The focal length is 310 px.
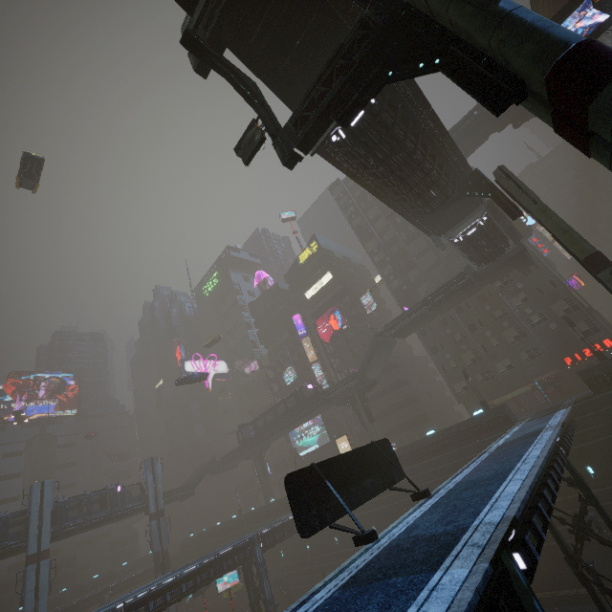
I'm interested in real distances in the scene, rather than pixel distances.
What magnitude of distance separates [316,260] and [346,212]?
11.4 m

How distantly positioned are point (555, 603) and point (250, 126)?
39.8 m

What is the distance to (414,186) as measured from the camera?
2033 cm

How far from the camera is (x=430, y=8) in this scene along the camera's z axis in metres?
8.30

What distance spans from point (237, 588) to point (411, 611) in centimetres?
6263

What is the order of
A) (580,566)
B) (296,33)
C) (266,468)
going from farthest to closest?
1. (266,468)
2. (580,566)
3. (296,33)

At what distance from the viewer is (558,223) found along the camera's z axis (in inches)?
709

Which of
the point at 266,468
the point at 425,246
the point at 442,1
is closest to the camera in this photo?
the point at 442,1

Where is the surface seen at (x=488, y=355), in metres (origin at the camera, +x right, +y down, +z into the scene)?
(23.57, 6.37, 39.59)

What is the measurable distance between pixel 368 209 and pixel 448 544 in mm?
55900

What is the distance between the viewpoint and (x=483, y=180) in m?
22.1

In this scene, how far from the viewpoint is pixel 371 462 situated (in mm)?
14625

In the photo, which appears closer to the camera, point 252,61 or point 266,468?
point 252,61

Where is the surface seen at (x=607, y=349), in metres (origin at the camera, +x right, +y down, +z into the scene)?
(32.35, 4.67, 32.81)

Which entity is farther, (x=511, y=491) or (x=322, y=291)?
(x=322, y=291)

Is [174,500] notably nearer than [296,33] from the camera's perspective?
No

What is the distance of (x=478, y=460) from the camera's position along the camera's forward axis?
17.5m

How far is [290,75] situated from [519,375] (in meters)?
40.4

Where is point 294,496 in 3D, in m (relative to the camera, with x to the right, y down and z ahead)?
(-0.43, 6.79, 10.89)

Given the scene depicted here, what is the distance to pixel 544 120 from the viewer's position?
748 cm

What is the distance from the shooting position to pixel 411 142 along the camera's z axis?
59.0 feet

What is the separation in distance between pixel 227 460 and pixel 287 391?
17459mm

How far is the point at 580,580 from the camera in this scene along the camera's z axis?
608 inches
